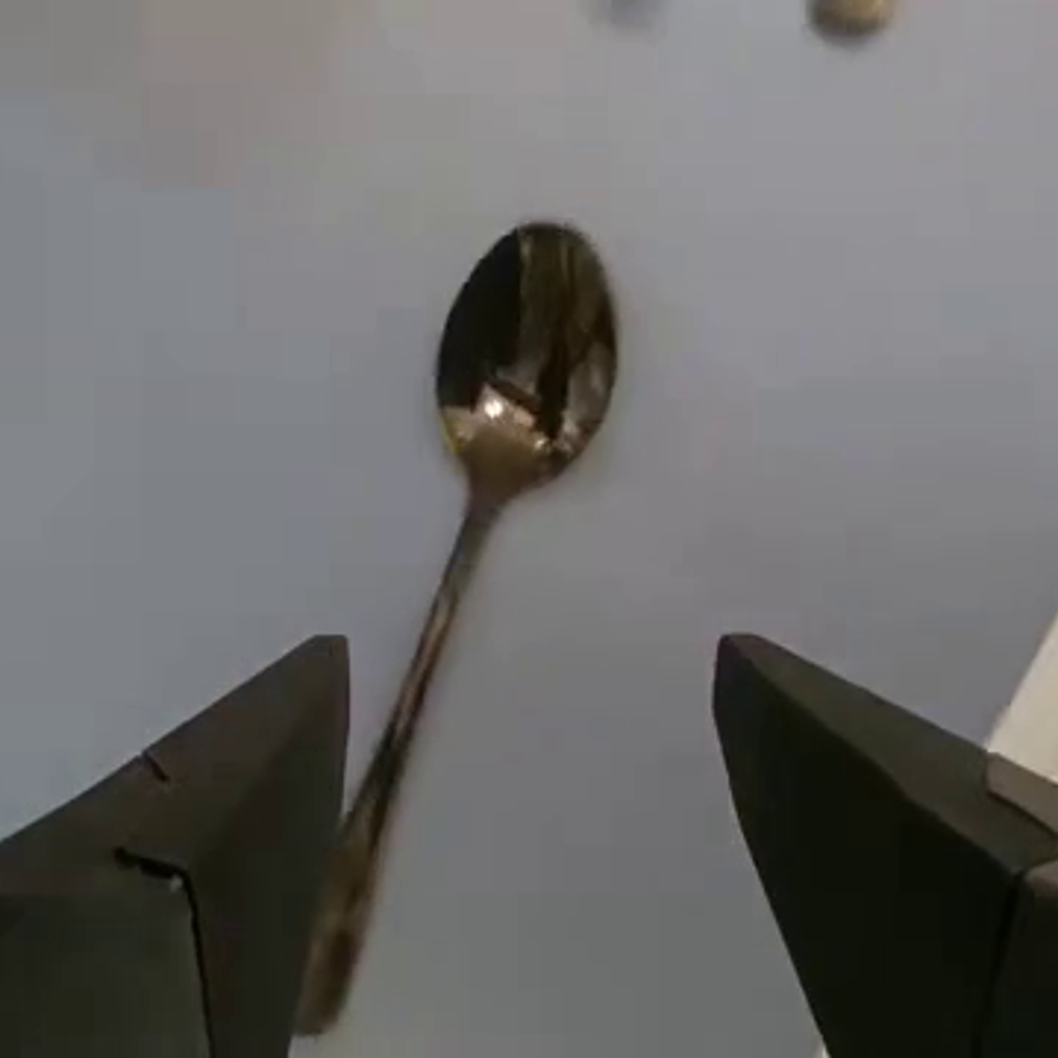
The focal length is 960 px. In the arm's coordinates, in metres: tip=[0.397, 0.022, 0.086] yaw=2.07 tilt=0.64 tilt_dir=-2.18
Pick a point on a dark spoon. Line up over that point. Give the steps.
Dark spoon: pixel (495, 504)
Spot straight below the gripper: (654, 709)
Offset right in the picture ≈ -0.032 m
Offset up in the picture ≈ 0.044 m
Picture right, in the arm's axes = (cos(yaw), sin(yaw)) = (cos(2.07), sin(2.07)) = (-0.479, 0.878)
Picture up, in the arm's axes = (-sin(yaw), cos(yaw)) = (-0.878, -0.479)
Move = offset right · picture right + offset up · picture up = -0.032 · (-0.479, 0.878) + 0.044 · (-0.878, -0.479) = (-0.023, -0.049) m
Goal = tip + move = (0.397, 0.022) + (-0.023, -0.049) = (0.374, -0.027) m
Distance to move = √((-0.023)² + (-0.049)²) = 0.054 m
Lined up already (within 0.02 m)? 0.054 ≥ 0.02, so no
